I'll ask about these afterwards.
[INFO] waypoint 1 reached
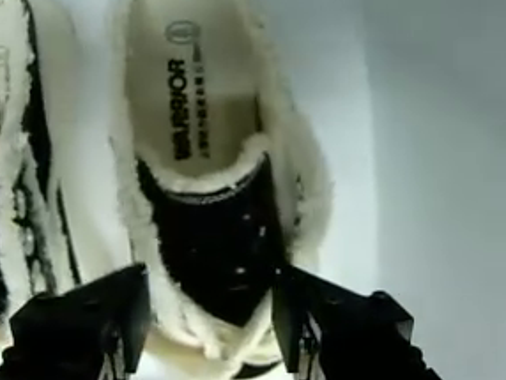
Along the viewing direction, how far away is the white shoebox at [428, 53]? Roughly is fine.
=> 0.15 m
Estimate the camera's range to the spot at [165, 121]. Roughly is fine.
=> 0.18 m
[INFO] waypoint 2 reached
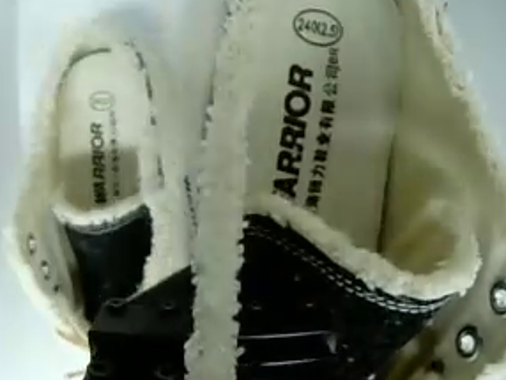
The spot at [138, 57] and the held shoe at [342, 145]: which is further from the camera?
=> The spot at [138, 57]
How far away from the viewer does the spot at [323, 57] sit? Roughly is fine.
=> 0.14 m
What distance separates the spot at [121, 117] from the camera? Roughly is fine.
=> 0.21 m
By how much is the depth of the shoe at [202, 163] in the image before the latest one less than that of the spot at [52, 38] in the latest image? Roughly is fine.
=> 0.03 m
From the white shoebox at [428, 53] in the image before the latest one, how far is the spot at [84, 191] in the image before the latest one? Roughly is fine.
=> 0.20 m
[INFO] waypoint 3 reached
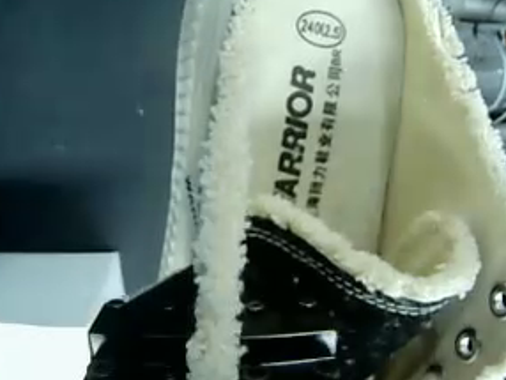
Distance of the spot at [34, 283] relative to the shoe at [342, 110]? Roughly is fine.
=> 0.28 m
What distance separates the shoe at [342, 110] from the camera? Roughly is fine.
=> 0.14 m
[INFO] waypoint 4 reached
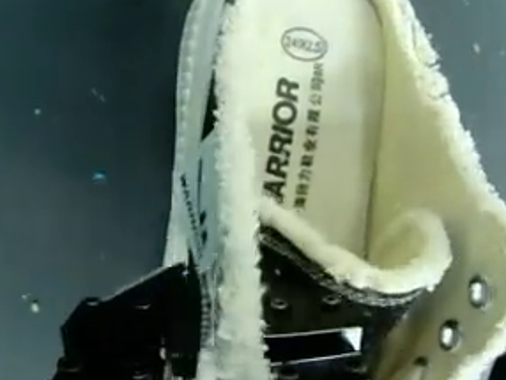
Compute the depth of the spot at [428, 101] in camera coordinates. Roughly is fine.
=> 0.12 m
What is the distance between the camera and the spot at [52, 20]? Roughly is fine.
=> 0.12 m
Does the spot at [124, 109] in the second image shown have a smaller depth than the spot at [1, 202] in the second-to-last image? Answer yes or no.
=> Yes
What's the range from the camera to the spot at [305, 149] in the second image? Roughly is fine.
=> 0.14 m
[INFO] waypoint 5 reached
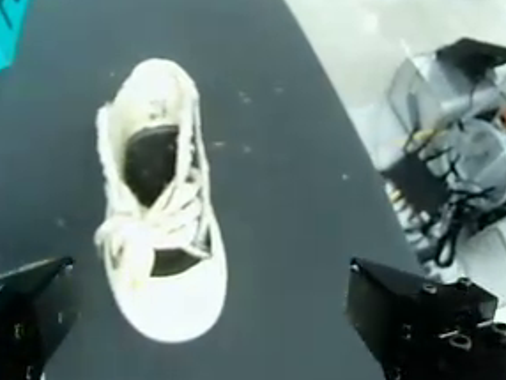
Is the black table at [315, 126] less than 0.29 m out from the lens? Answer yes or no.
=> No
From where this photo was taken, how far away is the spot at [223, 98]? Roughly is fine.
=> 0.40 m
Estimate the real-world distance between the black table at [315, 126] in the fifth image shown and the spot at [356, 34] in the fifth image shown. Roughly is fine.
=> 1.35 m
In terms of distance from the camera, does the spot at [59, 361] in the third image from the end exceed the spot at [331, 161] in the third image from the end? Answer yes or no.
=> Yes
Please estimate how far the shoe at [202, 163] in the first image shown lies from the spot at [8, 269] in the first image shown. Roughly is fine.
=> 0.11 m
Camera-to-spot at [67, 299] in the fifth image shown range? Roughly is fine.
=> 0.10 m
